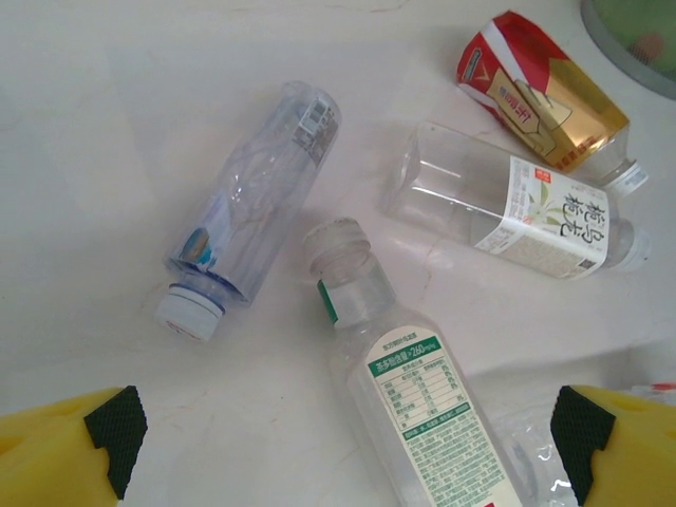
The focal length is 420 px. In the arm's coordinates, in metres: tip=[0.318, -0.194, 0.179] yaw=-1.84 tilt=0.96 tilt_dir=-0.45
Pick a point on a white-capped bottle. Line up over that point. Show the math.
White-capped bottle: at (409, 401)
Spot straight below the gripper: (278, 446)
Gap right in the image: about 0.055 m
Gap up in the image: about 0.016 m
Image right, in the arm's axes = (cos(yaw), sin(yaw)) = (cos(-1.84), sin(-1.84)) = (-0.266, -0.964)
Image up, in the arm's axes = (-sin(yaw), cos(yaw)) = (0.964, -0.266)
Move = gap right * image right + gap up * image up = 0.055 * (-0.266, -0.964) + 0.016 * (0.964, -0.266) = (0.001, -0.057) m
Goal = tip + move = (0.318, -0.194) + (0.001, -0.057) = (0.319, -0.251) m
Length of the move = sqrt(0.001^2 + (-0.057)^2) = 0.057 m
Lined up to begin with (within 0.02 m)? 0.057 >= 0.02, so no
